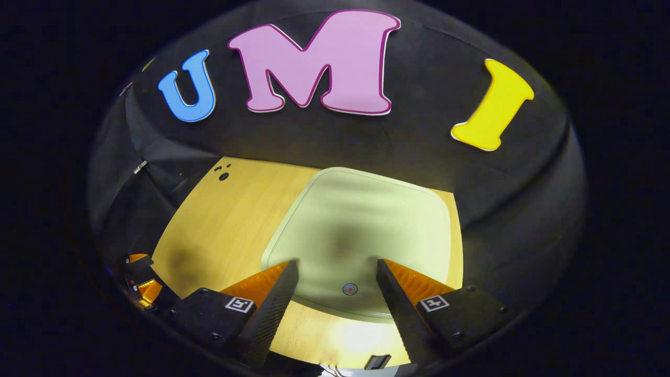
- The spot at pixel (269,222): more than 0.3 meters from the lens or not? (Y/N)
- Y
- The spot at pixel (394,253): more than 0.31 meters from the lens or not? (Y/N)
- N
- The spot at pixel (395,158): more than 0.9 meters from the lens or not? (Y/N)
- N
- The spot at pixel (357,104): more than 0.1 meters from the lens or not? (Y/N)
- Y
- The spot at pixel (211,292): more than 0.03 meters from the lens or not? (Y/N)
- Y
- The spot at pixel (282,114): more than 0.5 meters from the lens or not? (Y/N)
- N
